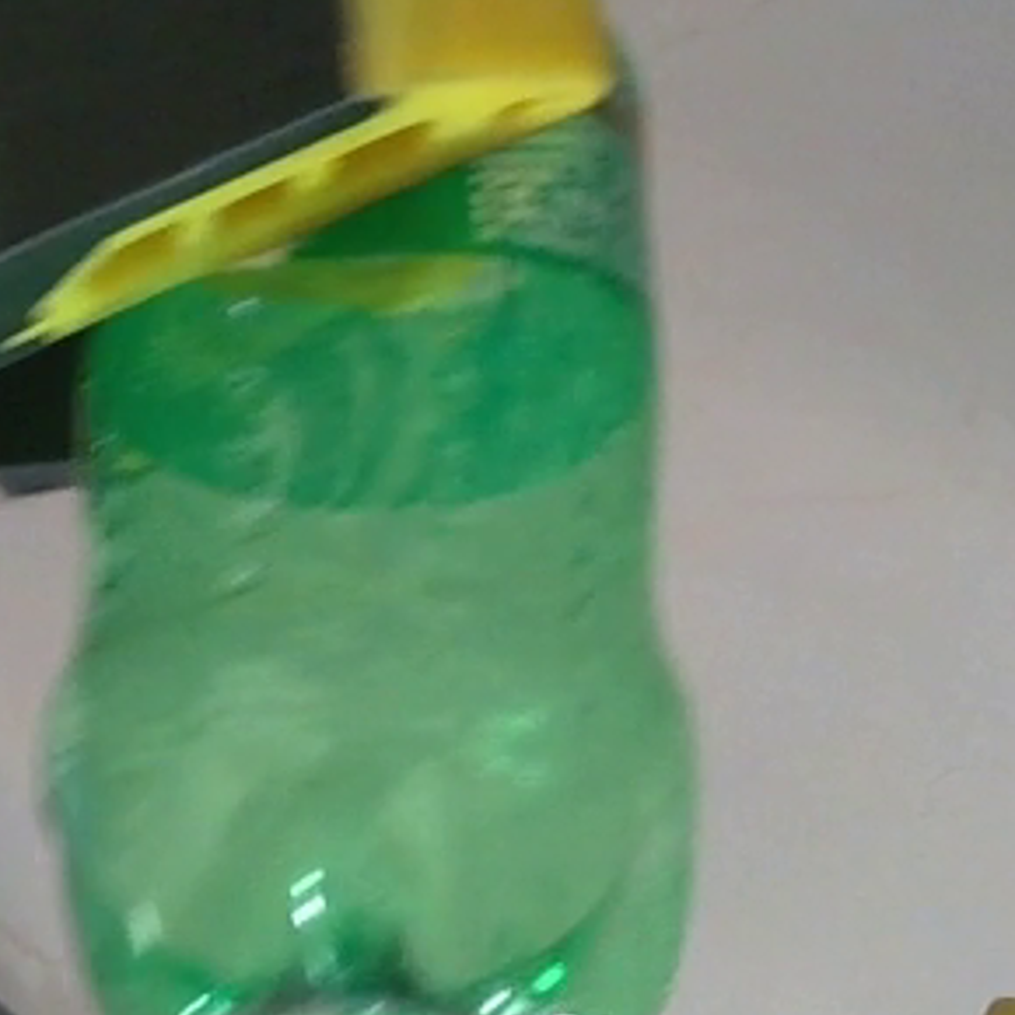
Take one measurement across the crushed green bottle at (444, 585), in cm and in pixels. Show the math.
Physical size ≈ 5.4 cm
Edges: (90, 618), (647, 567)
Size in the image = √((647 − 90)² + (618 − 567)²) = 559 px
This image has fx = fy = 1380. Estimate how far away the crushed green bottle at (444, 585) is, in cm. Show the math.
Distance = focal length × physical size ÷ size in the image = 1380 × 5.4 ÷ 559 = 13.3 cm
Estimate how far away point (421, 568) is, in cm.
12.6
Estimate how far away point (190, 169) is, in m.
0.11
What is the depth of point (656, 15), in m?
0.42
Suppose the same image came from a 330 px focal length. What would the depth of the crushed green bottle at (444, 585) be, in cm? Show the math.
Distance = focal length × physical size ÷ size in the image = 330 × 5.4 ÷ 559 = 3.2 cm
